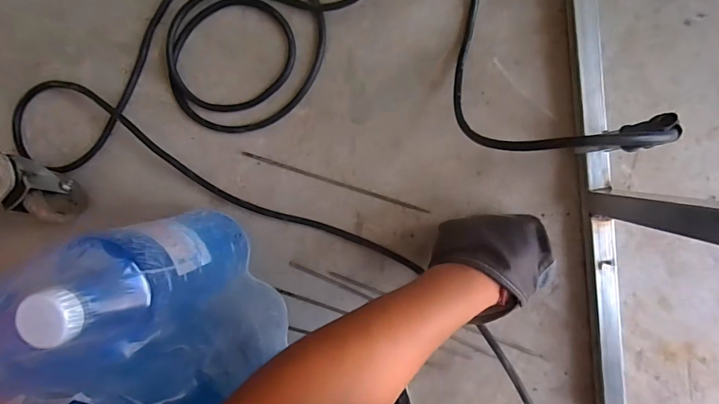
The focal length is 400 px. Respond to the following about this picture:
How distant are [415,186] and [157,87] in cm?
35.9

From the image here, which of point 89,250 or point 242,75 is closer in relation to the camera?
point 89,250

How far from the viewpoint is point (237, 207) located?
1.708ft

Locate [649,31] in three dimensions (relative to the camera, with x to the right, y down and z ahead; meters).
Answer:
(0.329, -0.193, 0.454)

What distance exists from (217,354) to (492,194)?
1.153 ft

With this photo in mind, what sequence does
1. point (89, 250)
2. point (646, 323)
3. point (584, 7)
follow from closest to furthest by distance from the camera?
point (89, 250), point (584, 7), point (646, 323)

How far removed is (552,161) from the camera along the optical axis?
0.475 metres

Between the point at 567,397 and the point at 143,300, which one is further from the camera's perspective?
the point at 567,397

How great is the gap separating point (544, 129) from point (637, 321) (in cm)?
25.7

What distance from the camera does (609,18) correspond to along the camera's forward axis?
456mm

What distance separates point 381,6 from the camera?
0.487 m

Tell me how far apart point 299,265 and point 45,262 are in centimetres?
26.7

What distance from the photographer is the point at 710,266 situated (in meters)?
0.468

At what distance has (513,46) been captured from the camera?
475 mm

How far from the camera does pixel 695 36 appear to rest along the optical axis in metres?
0.452

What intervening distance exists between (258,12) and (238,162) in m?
0.190

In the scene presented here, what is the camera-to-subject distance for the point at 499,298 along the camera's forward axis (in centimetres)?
37.5

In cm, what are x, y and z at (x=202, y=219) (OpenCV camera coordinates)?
(-17.7, 2.0, 45.1)

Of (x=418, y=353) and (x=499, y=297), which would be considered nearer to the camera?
(x=418, y=353)

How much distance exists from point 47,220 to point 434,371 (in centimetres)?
51.0

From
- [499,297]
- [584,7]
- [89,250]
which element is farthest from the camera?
[584,7]

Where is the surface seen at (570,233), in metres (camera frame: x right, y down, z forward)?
(0.253, 0.037, 0.480)

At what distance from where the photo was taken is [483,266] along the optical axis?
369 mm
